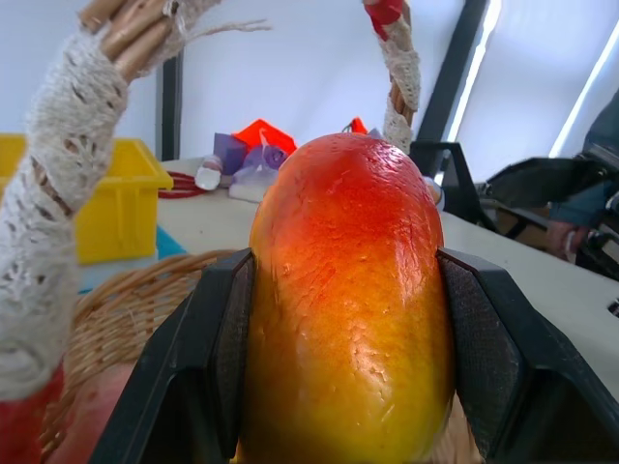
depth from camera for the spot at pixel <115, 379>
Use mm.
174

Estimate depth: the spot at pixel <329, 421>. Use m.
0.069

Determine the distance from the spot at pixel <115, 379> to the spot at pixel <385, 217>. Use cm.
15.4

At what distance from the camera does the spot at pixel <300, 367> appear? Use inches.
2.9

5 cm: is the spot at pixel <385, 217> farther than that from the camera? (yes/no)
Yes

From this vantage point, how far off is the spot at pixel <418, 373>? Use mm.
74

